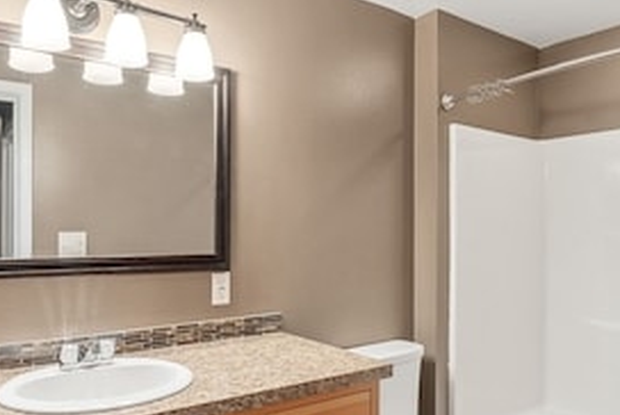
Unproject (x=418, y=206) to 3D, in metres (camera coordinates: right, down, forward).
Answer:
(0.47, 0.00, 2.47)

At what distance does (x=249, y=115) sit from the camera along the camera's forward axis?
6.36 ft

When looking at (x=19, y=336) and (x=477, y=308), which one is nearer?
(x=19, y=336)

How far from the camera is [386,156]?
2.39 m

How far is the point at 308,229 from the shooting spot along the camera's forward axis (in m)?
2.09

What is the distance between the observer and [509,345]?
2.67m

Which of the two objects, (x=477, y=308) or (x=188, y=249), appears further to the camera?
(x=477, y=308)

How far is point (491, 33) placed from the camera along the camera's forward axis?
2.76 m

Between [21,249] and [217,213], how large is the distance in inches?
25.4

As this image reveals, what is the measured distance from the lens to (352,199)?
2245mm

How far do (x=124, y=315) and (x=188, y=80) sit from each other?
0.80 meters

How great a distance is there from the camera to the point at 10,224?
1.40 m

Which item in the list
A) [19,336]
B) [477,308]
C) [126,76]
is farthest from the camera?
[477,308]

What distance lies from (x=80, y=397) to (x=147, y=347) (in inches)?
11.4

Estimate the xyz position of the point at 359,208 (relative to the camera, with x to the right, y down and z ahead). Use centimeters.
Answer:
(18, 1, 227)

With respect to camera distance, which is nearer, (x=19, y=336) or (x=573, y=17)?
(x=19, y=336)

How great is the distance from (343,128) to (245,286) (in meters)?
0.79

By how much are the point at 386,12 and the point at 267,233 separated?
117 cm

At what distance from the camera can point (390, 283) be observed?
2.38 m

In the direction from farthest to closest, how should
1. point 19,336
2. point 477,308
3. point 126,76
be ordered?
point 477,308
point 126,76
point 19,336

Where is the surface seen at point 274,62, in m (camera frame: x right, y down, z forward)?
(-0.16, -0.54, 2.02)

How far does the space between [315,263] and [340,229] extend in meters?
0.19

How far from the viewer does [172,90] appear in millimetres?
1741
